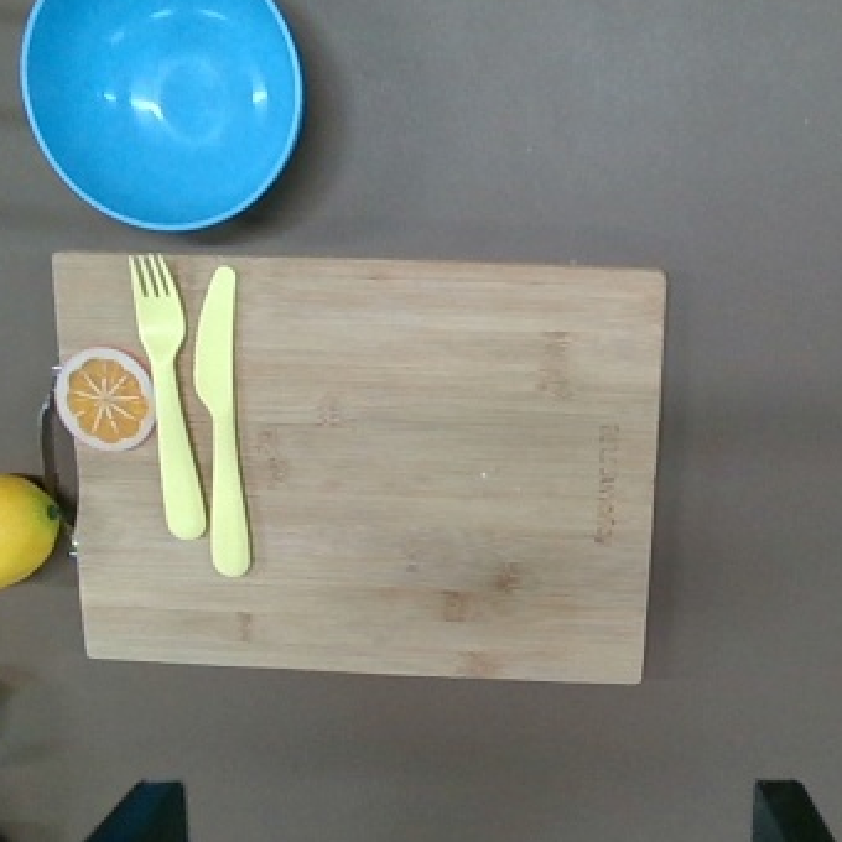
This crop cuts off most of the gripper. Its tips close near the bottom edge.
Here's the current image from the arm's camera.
Query: The cutting board at column 404, row 466: nearer than 80 cm to the end effector's fingertips? Return a boolean.
Result: True
Query: Horizontally speaking, is the orange slice at column 107, row 394 right of the tool tip? Return a boolean.
Result: False
Query: How far ahead, along the approach direction, is the orange slice at column 107, row 394 from the gripper fingers? I need it in centimeters.
Result: 37.3
